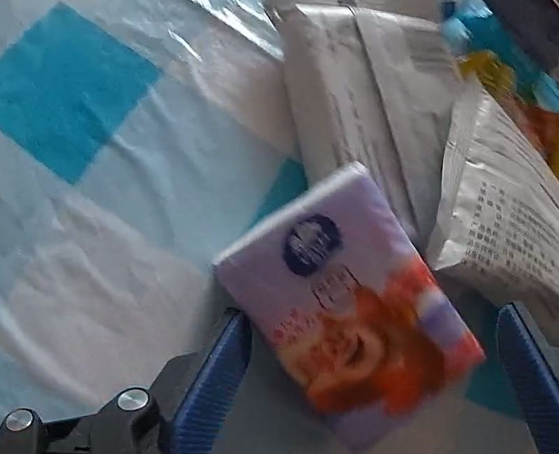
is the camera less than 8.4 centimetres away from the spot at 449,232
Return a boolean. false
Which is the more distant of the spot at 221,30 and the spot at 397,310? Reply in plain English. Comparing the spot at 397,310 and the spot at 221,30, the more distant object is the spot at 221,30.
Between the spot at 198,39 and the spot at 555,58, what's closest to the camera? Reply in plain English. For the spot at 198,39 versus the spot at 555,58, closer to the camera is the spot at 198,39.
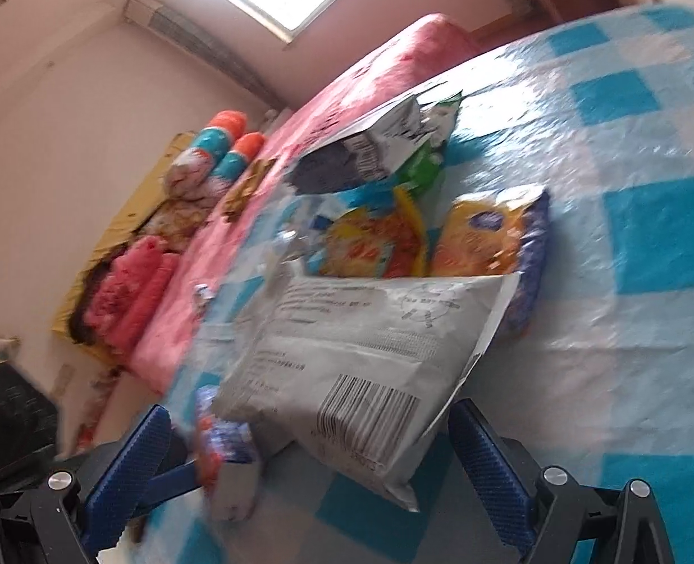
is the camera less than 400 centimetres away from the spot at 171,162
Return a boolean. true
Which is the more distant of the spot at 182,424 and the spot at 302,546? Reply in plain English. Comparing the spot at 302,546 and the spot at 182,424, the more distant object is the spot at 182,424.
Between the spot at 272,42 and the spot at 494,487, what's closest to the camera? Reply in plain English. For the spot at 272,42 versus the spot at 494,487, closer to the camera is the spot at 494,487.
